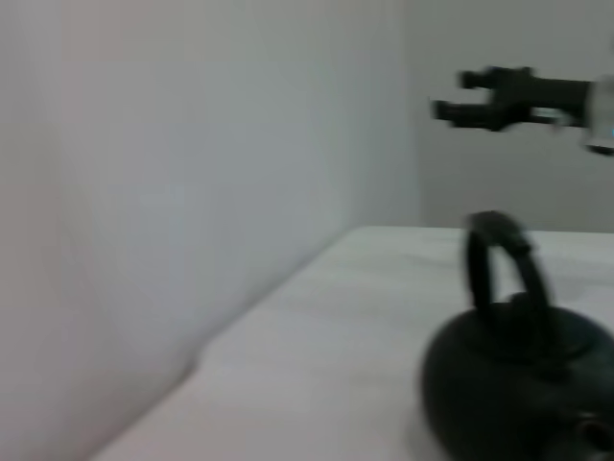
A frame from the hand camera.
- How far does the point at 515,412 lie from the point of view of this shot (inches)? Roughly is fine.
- Its depth is about 12 inches.
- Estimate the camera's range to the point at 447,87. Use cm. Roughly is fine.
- Looks like 102 centimeters.
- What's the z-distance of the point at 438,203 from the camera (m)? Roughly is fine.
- 1.12 meters or so.
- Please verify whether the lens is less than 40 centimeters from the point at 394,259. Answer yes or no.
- no
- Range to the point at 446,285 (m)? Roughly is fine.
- Approximately 0.65 meters.
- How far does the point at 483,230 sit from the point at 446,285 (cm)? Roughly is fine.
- It comes to 32 centimeters.
